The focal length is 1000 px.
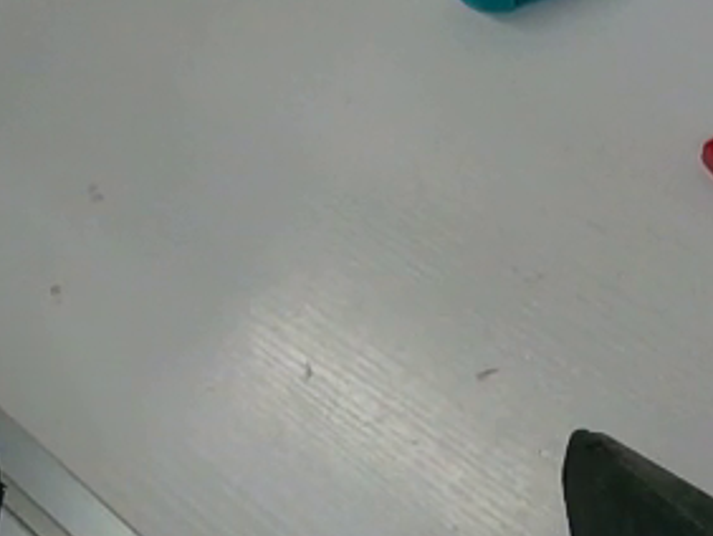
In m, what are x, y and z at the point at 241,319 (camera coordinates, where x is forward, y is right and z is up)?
(0.339, -0.040, -0.018)

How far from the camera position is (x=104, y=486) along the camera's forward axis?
0.326 metres

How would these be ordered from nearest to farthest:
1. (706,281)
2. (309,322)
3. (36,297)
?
(706,281) < (309,322) < (36,297)

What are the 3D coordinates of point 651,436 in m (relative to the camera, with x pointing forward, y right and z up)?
(0.293, 0.087, -0.050)

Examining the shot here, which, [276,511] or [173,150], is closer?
[276,511]

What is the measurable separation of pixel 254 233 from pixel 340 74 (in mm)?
68

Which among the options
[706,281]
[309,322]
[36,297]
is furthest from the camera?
[36,297]

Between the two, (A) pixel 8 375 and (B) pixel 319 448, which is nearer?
(B) pixel 319 448

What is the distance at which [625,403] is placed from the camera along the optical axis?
0.299m

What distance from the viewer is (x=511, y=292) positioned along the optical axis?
321mm

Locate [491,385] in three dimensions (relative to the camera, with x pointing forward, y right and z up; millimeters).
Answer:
(310, 42, -37)

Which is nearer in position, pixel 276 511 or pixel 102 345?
pixel 276 511

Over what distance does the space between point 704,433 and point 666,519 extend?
19.7cm

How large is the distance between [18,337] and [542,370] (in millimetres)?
187

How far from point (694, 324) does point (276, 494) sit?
139mm

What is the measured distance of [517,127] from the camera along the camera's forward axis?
1.128 ft

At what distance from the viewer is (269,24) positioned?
1.265 ft

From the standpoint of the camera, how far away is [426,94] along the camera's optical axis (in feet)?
1.173

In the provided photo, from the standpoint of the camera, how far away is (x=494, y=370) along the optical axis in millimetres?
312

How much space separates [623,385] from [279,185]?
138 millimetres

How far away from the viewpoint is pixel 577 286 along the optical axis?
31.7cm

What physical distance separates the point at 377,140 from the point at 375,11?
5.5 cm

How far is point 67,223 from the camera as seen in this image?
371 millimetres
